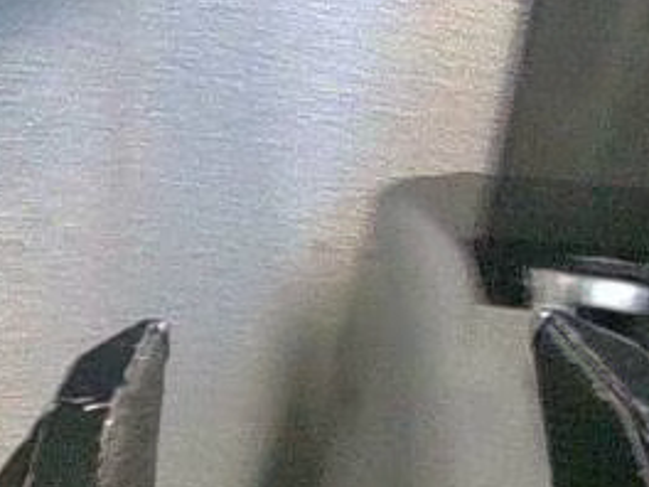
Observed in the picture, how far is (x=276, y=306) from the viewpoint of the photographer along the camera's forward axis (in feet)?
1.68

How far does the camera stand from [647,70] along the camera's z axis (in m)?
0.36

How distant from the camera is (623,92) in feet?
1.20

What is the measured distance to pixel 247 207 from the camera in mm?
504

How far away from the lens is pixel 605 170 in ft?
1.24

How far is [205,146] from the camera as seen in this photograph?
1.619 feet

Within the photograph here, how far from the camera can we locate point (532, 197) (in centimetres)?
38.3
